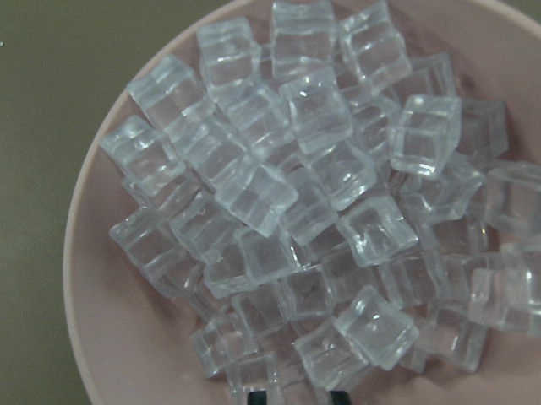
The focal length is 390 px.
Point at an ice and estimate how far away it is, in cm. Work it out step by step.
Position in the image: (425, 134)
Endpoints: (421, 175), (426, 96)
Span in pixels = √((426 - 421)² + (175 - 96)²) = 79 px
Actual span ≈ 3.1 cm
Distance = focal length × actual span / span in pixels = 390 × 3.1 / 79 = 15.3 cm
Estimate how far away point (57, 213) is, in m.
0.279
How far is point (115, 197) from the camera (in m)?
0.176
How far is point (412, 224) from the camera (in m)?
0.169
